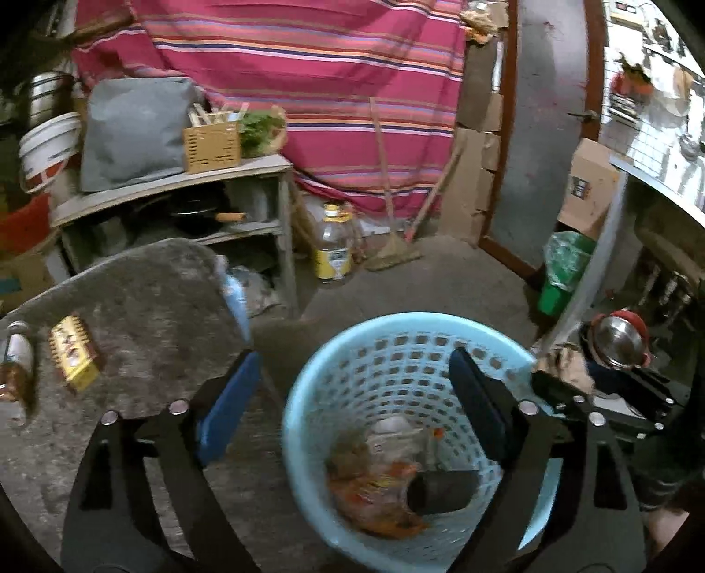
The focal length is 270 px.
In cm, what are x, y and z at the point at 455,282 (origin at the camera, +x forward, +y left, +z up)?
(124.8, -49.6, -0.9)

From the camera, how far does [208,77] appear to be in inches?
27.49

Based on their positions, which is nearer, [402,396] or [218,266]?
[402,396]

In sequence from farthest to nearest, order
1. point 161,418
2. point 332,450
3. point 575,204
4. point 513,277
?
1. point 513,277
2. point 575,204
3. point 332,450
4. point 161,418

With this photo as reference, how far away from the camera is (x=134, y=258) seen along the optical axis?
0.341 meters

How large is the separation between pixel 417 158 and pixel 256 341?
1.167m

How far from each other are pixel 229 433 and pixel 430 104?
1508 millimetres

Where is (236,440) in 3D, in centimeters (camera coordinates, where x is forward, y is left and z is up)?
(15.9, 8.3, -11.5)

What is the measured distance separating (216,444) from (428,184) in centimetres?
155.8

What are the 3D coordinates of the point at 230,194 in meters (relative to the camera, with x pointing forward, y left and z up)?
(0.800, 0.399, 0.283)

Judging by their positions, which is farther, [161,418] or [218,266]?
[218,266]

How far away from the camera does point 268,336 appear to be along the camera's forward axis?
2.987ft

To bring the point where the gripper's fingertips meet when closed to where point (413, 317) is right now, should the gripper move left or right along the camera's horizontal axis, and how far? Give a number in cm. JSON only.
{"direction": "right", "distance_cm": 6.4}

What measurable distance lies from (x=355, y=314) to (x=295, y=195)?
1.732ft

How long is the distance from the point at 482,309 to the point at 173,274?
1.138 m

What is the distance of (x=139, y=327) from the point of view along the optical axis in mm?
235

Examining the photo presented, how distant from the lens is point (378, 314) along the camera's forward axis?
1044 mm

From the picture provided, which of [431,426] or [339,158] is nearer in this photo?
[431,426]

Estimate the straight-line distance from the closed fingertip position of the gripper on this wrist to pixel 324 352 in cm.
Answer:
10.2

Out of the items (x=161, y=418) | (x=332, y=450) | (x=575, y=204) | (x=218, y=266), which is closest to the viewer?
(x=161, y=418)

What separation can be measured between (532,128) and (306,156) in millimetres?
1147

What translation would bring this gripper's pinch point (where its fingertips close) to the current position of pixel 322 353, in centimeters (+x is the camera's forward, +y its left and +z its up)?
(9.4, 2.5, -2.7)

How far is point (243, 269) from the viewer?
92.6 centimetres

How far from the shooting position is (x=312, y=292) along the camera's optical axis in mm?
1111

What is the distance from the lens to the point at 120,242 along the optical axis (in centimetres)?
64.1

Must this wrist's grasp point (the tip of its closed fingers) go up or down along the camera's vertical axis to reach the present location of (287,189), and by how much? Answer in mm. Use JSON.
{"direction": "up", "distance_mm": 292}

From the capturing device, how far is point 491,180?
1.326 metres
